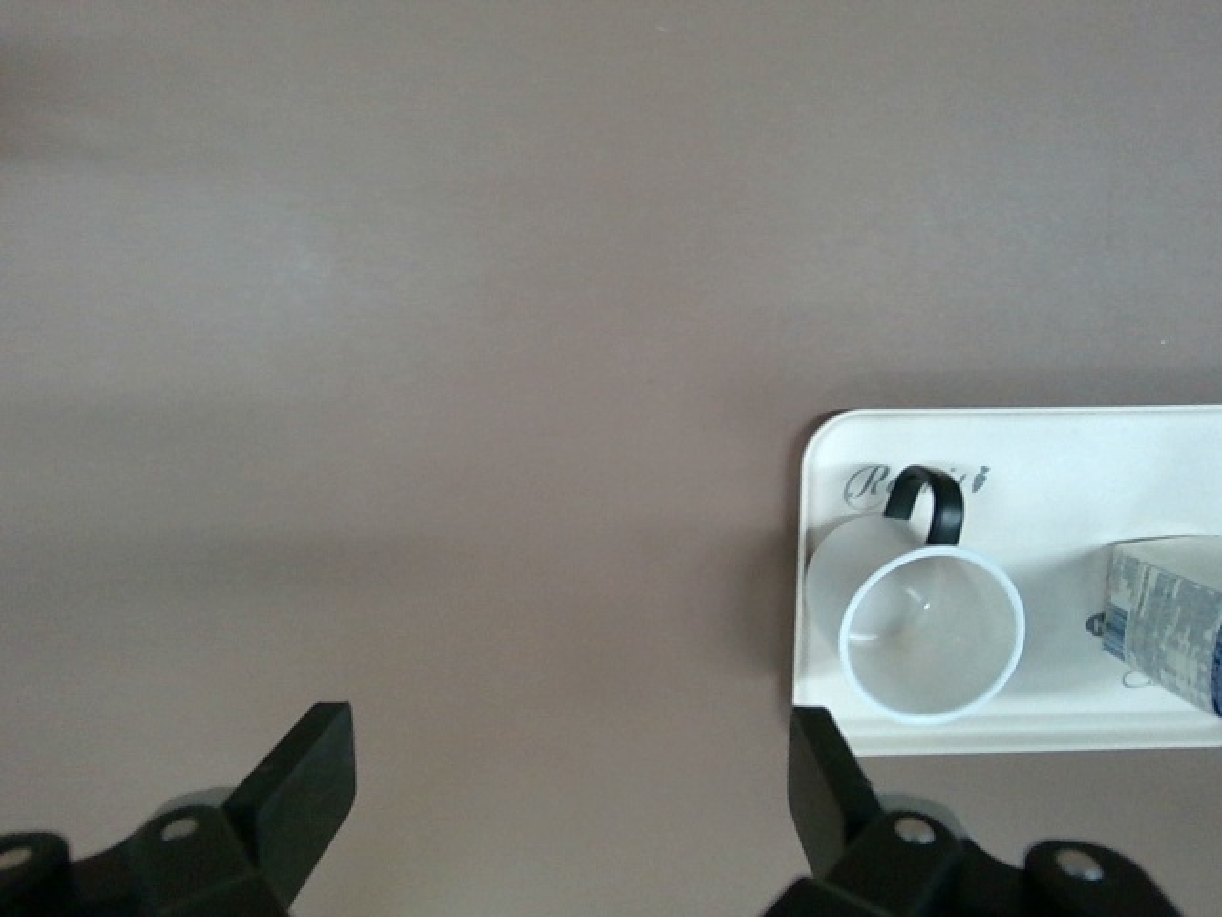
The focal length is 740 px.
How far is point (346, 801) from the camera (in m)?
0.15
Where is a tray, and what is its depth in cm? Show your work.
Location: (1062, 482)
Edge pixels: (1005, 410), (1009, 752)
Size in pixels = √((1009 − 1005)² + (752 − 410)²) = 342 px
Actual size ≈ 22.1 cm
Depth = focal length × actual size ÷ size in pixels = 740 × 22.1 ÷ 342 = 47.8 cm
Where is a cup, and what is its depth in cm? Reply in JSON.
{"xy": [923, 621], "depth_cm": 45.0}
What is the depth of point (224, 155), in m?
0.40
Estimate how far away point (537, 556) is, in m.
0.45
